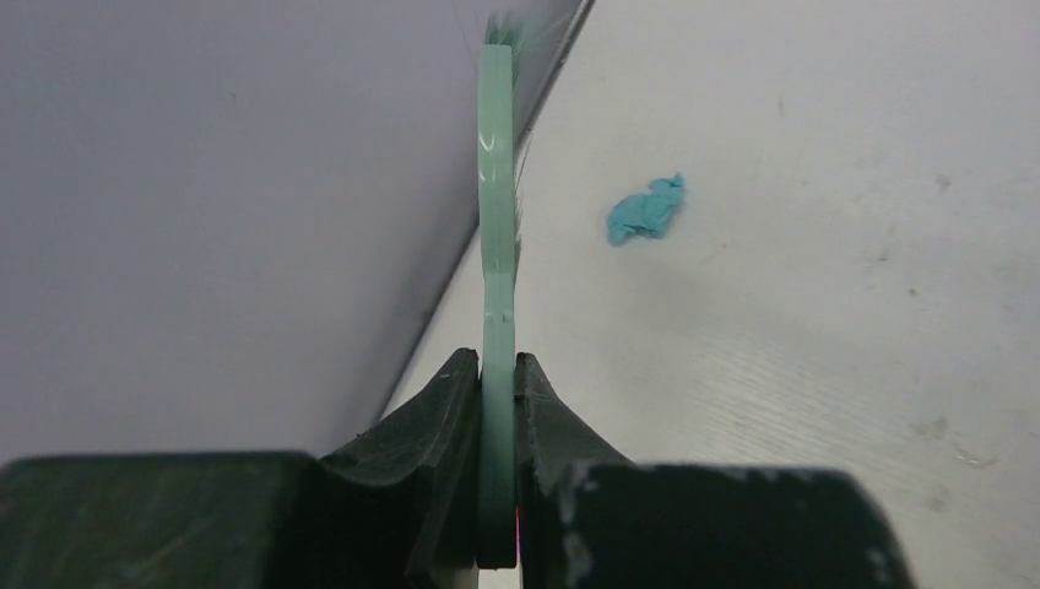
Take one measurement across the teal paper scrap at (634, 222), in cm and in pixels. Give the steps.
True span ≈ 6.5 cm
Edges: (607, 240), (683, 192)
Span in pixels = √((683 - 607)² + (240 - 192)²) = 90 px
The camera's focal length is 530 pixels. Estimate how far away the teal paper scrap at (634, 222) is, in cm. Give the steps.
Depth = focal length × true span / span in pixels = 530 × 6.5 / 90 = 38.3 cm
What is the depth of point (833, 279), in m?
0.34
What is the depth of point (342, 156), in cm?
37.6
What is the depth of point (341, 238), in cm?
39.8
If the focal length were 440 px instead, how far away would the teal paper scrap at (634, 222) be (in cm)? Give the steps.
Depth = focal length × true span / span in pixels = 440 × 6.5 / 90 = 31.8 cm
